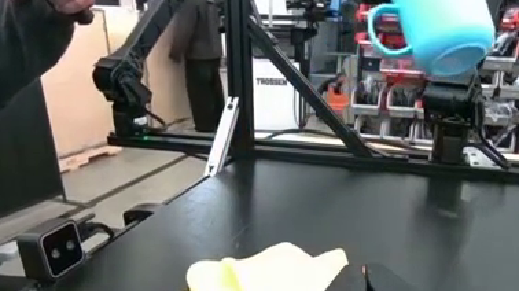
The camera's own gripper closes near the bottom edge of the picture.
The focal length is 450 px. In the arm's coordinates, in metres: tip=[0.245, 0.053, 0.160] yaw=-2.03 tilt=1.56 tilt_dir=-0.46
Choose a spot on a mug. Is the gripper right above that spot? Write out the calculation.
Mug: at (440, 6)
Where the gripper would land: below the picture
Error right in the picture ≈ 0.104 m
Error up in the picture ≈ 0.366 m
Picture right, in the arm's axes = (cos(yaw), sin(yaw)) = (cos(-2.03), sin(-2.03)) = (-0.443, -0.896)
Picture up, in the arm's axes = (-sin(yaw), cos(yaw)) = (0.896, -0.443)
Move = error right × picture right + error up × picture up = 0.104 × (-0.443, -0.896) + 0.366 × (0.896, -0.443) = (0.282, -0.255) m
New position = tip + move = (0.245, 0.053) + (0.282, -0.255) = (0.527, -0.202) m
Distance to move = √(0.282² + (-0.255)²) = 0.380 m
Lined up (within 0.02 m)? 0.380 ≥ 0.02, so no
